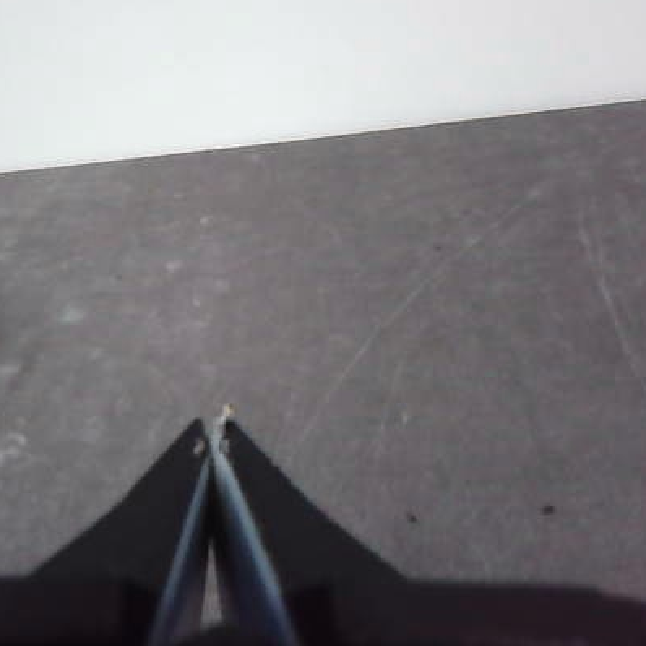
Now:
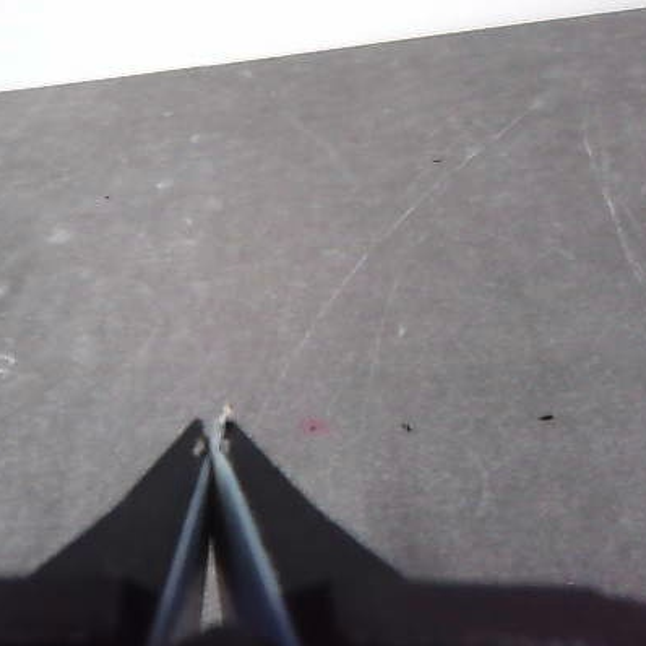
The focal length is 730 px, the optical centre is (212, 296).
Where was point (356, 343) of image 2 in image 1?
[360, 429]
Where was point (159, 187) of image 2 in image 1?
[170, 268]
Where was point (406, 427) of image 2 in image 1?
[411, 517]
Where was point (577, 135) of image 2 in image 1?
[573, 225]
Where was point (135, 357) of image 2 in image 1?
[144, 440]
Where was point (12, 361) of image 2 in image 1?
[23, 441]
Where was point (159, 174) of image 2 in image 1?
[169, 255]
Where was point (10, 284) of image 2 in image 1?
[23, 363]
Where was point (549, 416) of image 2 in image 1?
[550, 508]
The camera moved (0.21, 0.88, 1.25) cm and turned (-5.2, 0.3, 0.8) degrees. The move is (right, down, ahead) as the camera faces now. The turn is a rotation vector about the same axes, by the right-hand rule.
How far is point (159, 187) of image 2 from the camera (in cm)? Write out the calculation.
Same point in image 1: (170, 268)
Lens distortion: small
With the camera's turn undone = (170, 268) rotated by (5.2, -0.3, -0.8) degrees = (165, 202)
Parallax in y = 202 - 187 = 15 px
Pixels from centre = 202 - 296 = -94 px
Depth = (focal length * move down - pixels from centre * move ahead) / parallax = (730 * 0.88 - (-94) * 1.25) / 15 = (642.4 - (-117.5)) / 15 = 759.9 / 15 = 50.7 cm
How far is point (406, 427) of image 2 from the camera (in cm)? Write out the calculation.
Same point in image 1: (411, 517)
Lens distortion: small
With the camera's turn undone = (411, 517) rotated by (5.2, -0.3, -0.8) degrees = (405, 443)
Parallax in y = 443 - 427 = 16 px
Pixels from centre = 443 - 296 = 147 px
Depth = (focal length * move down - pixels from centre * move ahead) / parallax = (730 * 0.88 - 147 * 1.25) / 16 = (642.4 - 183.75) / 16 = 458.65 / 16 = 28.7 cm
